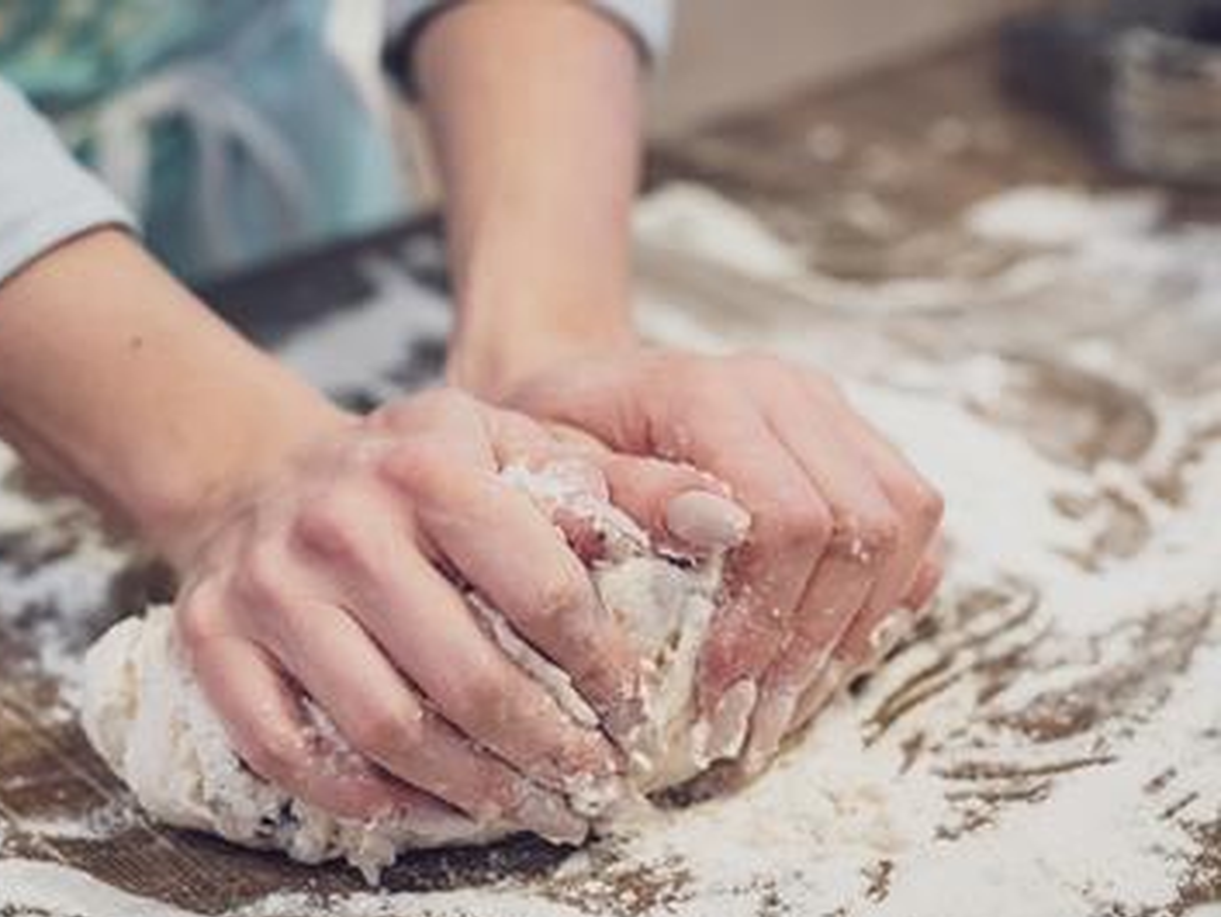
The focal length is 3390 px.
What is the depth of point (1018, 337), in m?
1.384
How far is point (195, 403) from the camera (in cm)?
116.2
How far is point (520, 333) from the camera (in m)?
1.234
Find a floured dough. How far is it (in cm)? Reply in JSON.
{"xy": [264, 814], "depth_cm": 107.2}
